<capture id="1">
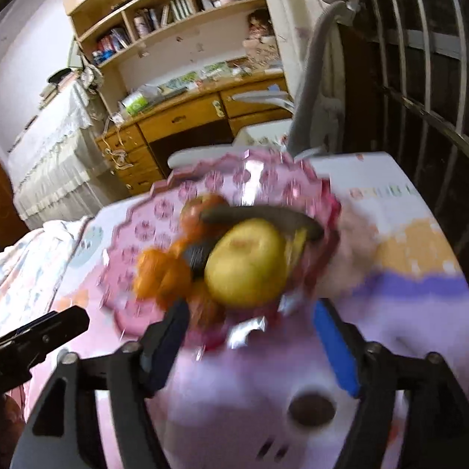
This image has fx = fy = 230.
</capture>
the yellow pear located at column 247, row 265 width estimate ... 6 cm
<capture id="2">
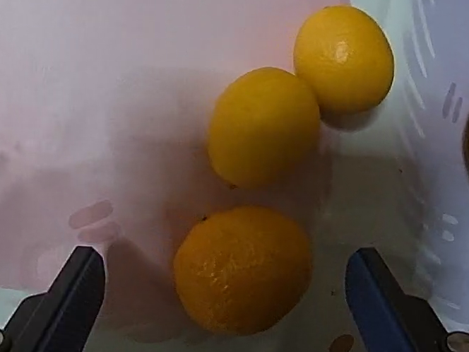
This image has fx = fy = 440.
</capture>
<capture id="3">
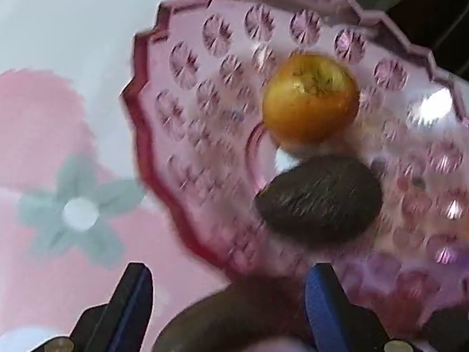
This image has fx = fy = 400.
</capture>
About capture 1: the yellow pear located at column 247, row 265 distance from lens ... 16 cm
